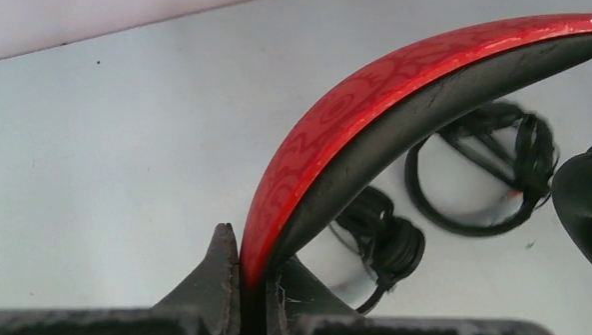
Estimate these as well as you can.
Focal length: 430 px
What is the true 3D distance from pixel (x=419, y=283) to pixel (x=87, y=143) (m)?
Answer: Just about 0.457 metres.
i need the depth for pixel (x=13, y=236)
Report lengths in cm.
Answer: 49.7 centimetres or so.
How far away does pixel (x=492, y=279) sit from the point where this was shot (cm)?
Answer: It's roughly 52.7 centimetres from the lens.
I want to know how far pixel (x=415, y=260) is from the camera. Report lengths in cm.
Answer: Pixel (x=415, y=260) sits about 47.5 centimetres away.
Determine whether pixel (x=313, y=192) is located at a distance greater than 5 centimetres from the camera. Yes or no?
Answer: Yes
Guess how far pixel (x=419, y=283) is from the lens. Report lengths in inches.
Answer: The camera is 20.4 inches from pixel (x=419, y=283).
